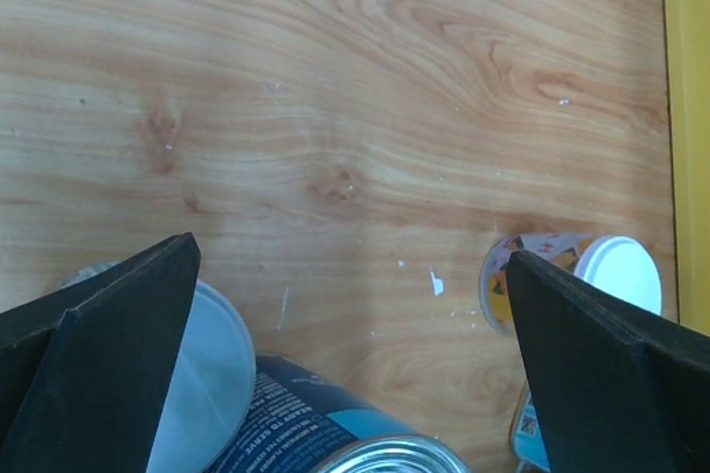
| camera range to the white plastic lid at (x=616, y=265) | 26.8 centimetres. |
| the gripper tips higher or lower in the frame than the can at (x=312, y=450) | Higher. |
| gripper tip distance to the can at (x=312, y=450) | 5.8 centimetres. |
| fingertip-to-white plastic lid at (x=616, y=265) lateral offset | 13.2 centimetres right. |
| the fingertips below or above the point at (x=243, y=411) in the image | Above. |
